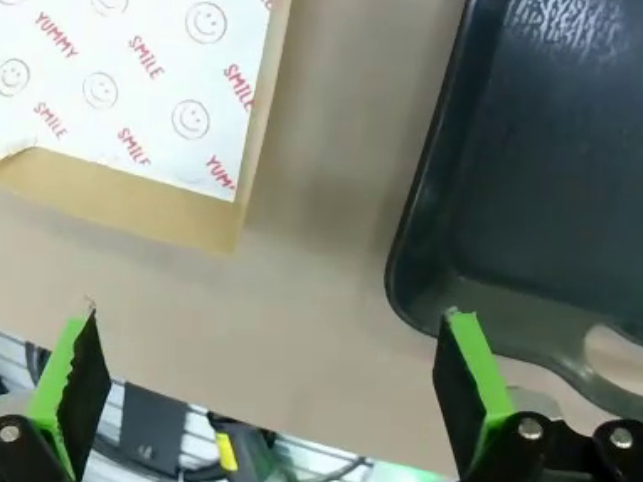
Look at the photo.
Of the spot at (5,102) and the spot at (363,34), the spot at (363,34) is lower.
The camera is twenty-five centimetres above the table.
